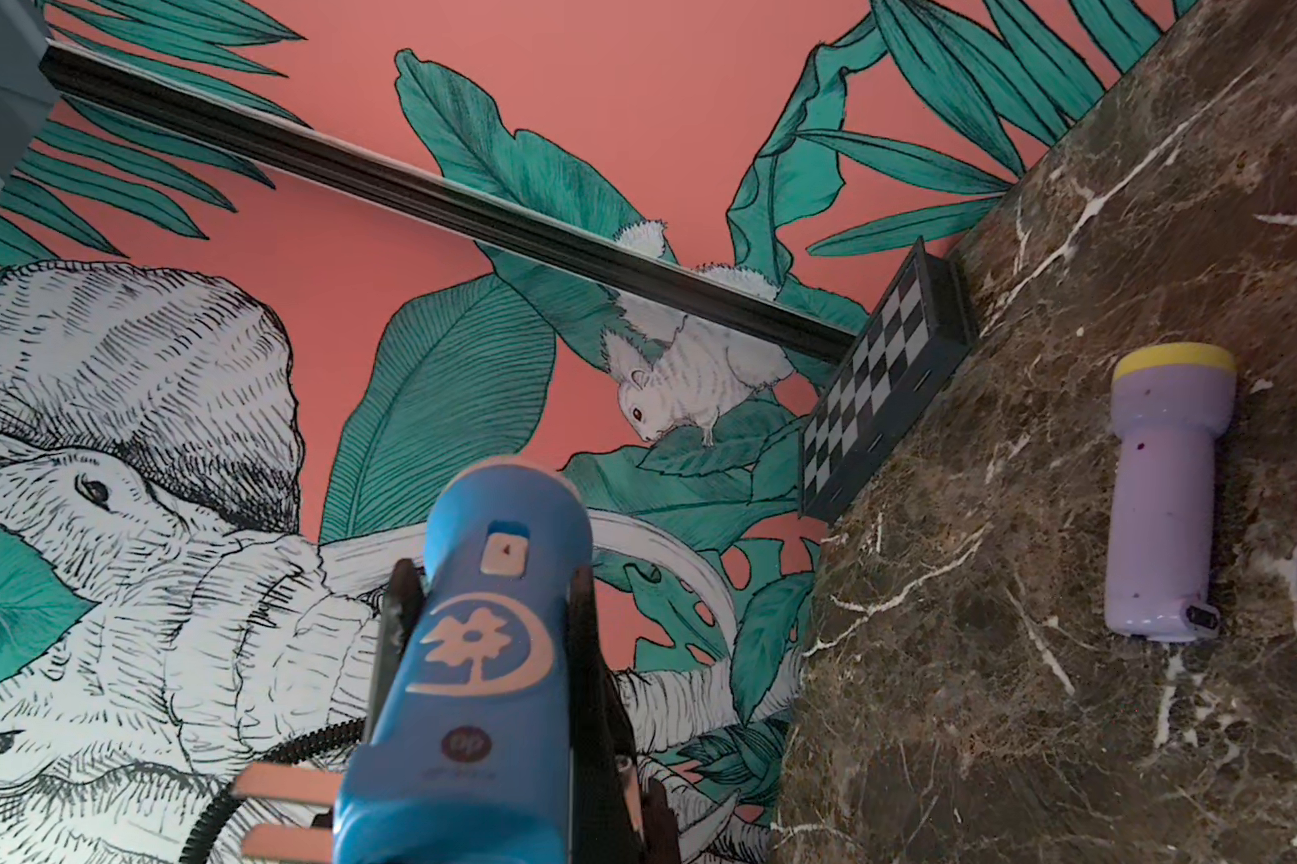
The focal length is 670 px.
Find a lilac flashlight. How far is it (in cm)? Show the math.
Location: (1171, 381)
Edges: (1156, 640), (1176, 343)
Size in pixels = sqrt((1176 - 1156)^2 + (640 - 343)^2) = 298 px
True size: about 12.2 cm
Depth = focal length * true size / size in pixels = 670 * 12.2 / 298 = 27.4 cm
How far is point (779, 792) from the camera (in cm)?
66.6
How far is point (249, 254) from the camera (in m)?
0.738
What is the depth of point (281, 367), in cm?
71.9
